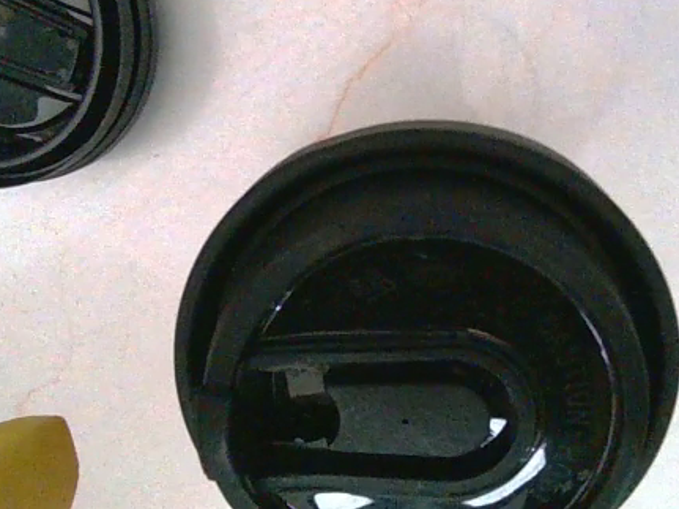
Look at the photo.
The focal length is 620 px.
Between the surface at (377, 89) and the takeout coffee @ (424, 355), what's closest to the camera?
The takeout coffee @ (424, 355).
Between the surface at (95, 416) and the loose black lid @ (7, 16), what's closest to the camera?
The loose black lid @ (7, 16).
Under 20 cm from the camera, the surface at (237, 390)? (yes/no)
Yes.
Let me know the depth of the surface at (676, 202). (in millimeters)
201 mm.
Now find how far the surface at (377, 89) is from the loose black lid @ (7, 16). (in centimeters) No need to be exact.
11 cm.
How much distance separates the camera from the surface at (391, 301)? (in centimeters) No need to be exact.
9 cm.
